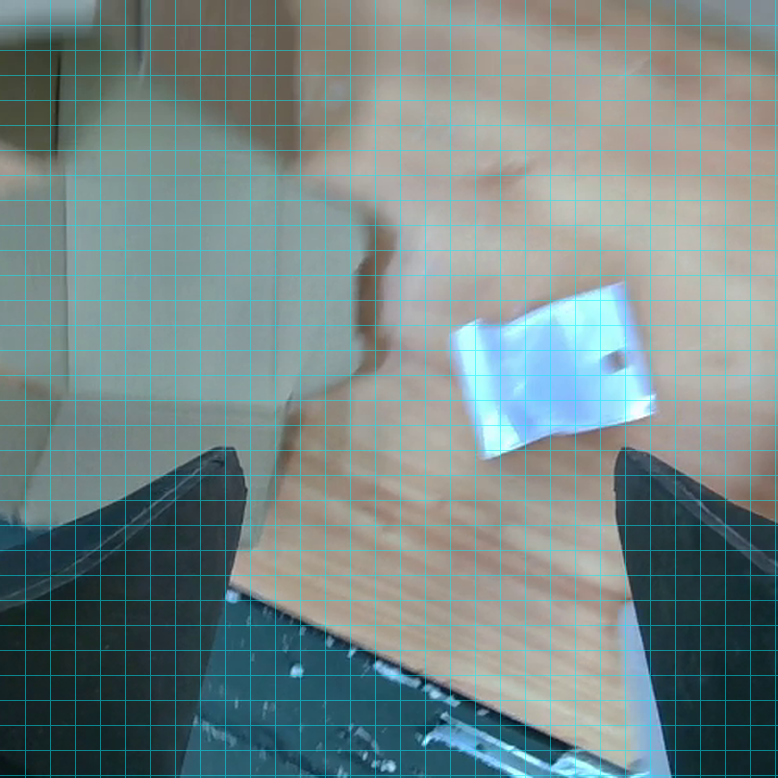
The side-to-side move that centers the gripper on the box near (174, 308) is 10.5 centimeters left.
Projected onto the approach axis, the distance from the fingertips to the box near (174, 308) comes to 13.6 centimeters.
